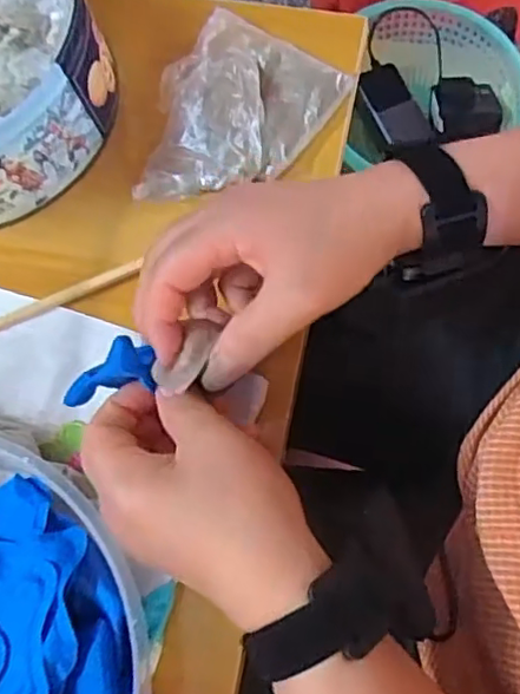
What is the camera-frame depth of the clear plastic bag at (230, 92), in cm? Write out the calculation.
Edges: (271, 34), (138, 200)
True size across the line of sight ~ 13.4 cm
Size in pixels = sqrt((271 - 138)**2 + (200 - 34)**2) = 213 px
Focal length ~ 690 px
Depth = focal length * true size / size in pixels = 690 * 13.4 / 213 = 43.4 cm
